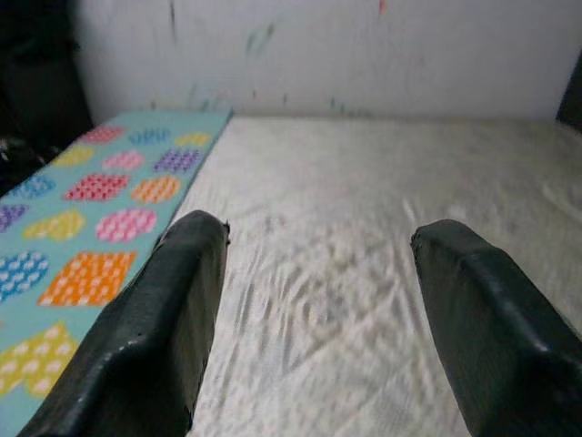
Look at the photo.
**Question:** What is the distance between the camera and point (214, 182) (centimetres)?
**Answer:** I'd say 97.8 cm.

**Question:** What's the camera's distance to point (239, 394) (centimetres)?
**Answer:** 48.6 cm.

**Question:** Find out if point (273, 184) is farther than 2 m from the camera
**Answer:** no

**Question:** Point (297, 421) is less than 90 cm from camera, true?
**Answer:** yes

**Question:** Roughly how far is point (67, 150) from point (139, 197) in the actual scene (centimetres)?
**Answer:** About 41.4 cm, straight-line.

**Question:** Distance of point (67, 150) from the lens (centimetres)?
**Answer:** About 113.5 cm.

